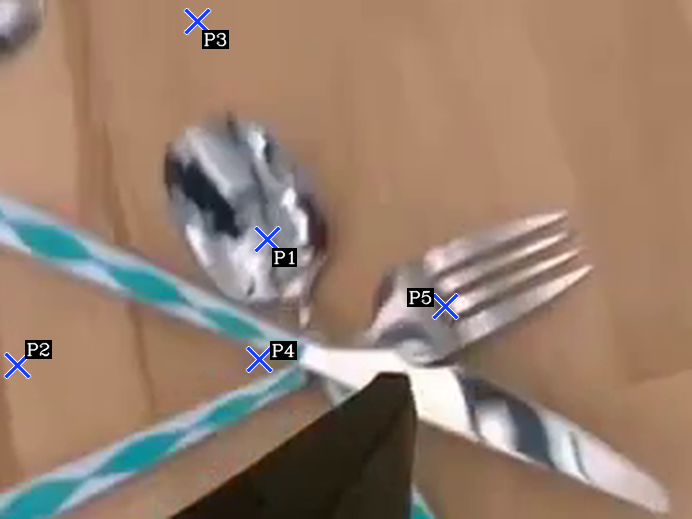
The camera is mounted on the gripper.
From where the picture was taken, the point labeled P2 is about twenty-eight centimetres away.
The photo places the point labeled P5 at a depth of twenty-four centimetres.
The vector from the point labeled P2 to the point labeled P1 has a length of nine centimetres.
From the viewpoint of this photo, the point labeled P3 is twenty-eight centimetres away.
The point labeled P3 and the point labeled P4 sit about eleven centimetres from each other.
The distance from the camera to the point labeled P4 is twenty-six centimetres.
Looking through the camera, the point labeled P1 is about twenty-five centimetres away.
